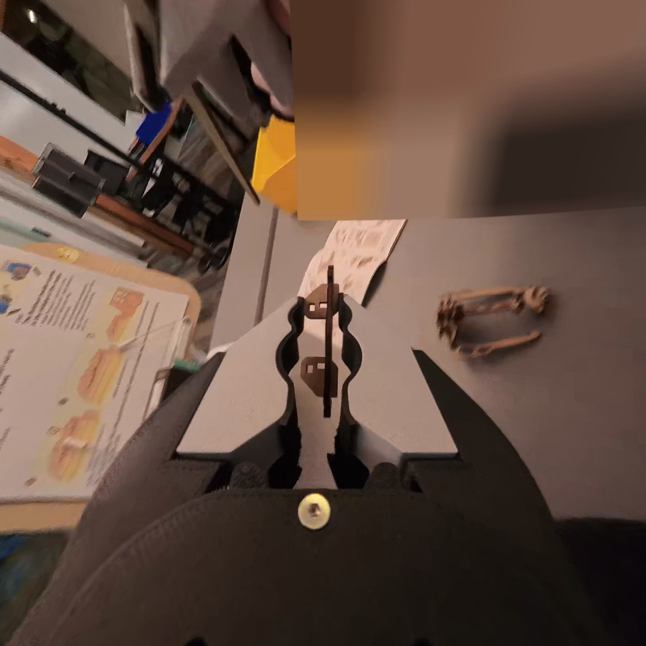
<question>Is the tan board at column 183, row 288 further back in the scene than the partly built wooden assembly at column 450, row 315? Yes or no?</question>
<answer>yes</answer>
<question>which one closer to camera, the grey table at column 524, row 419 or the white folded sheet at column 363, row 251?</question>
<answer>In the comparison between the grey table at column 524, row 419 and the white folded sheet at column 363, row 251, the closer to the camera is the grey table.</answer>
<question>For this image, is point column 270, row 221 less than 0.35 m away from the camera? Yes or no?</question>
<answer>no</answer>
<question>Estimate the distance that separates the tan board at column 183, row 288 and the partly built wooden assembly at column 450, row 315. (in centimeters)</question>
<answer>Taking depth into account, the tan board at column 183, row 288 and the partly built wooden assembly at column 450, row 315 are 40.1 cm apart.</answer>
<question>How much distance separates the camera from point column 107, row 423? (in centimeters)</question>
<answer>Seen from the camera, point column 107, row 423 lies at a depth of 34.5 cm.</answer>
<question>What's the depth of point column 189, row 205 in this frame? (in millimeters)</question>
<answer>The distance between the lens and point column 189, row 205 is 2235 mm.</answer>
